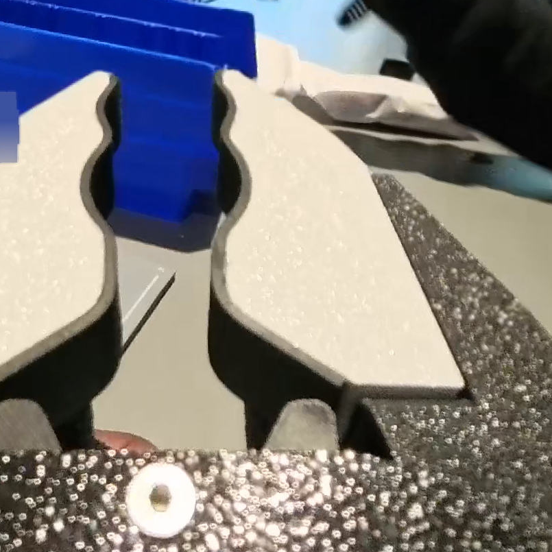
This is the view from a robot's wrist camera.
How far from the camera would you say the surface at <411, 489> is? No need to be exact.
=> around 6 centimeters
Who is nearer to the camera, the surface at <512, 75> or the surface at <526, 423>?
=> the surface at <526, 423>
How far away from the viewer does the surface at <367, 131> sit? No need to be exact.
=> around 55 centimeters
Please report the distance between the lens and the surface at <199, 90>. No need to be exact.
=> around 27 centimeters
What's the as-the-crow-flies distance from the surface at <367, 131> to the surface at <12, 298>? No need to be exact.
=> around 52 centimeters
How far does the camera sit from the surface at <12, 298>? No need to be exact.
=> around 7 centimeters
